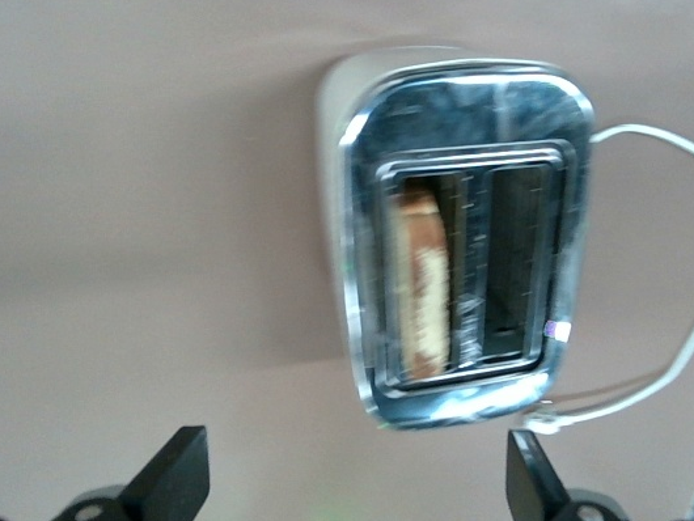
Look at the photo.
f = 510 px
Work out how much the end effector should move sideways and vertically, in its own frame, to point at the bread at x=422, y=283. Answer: right 2.5 cm and up 3.4 cm
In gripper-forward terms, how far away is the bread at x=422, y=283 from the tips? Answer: approx. 10.4 cm
